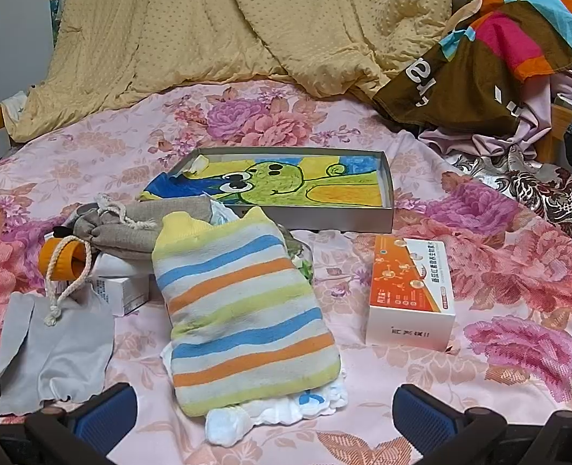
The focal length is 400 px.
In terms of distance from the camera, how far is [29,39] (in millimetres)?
1191

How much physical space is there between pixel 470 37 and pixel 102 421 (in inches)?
31.88

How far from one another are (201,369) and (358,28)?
987 millimetres

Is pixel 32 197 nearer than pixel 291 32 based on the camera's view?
Yes

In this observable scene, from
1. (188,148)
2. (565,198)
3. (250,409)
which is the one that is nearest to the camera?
(250,409)

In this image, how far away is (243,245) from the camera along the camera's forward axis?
31.3cm

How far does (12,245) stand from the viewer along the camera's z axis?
395 millimetres

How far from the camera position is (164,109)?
831 mm

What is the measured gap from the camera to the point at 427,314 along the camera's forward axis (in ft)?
1.035

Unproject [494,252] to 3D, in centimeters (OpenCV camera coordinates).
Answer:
(23.4, 1.5, 40.9)

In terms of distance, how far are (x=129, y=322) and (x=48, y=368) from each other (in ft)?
0.309

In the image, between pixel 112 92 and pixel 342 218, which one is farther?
pixel 112 92

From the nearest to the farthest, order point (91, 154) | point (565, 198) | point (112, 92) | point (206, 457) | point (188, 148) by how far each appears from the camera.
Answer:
point (206, 457) → point (565, 198) → point (91, 154) → point (188, 148) → point (112, 92)

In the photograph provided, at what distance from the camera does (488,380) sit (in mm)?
255

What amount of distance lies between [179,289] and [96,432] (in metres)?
0.208

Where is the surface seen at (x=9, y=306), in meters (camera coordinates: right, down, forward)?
(-0.265, 0.062, 0.314)

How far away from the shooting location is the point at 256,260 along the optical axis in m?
0.303

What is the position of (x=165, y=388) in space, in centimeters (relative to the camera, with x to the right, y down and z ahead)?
(-8.9, 11.3, 27.0)

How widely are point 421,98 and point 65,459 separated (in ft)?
2.798

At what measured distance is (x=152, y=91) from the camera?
89.0cm

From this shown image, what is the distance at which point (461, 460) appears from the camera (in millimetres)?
62

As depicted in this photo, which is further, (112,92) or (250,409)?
(112,92)

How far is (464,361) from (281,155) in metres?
0.544
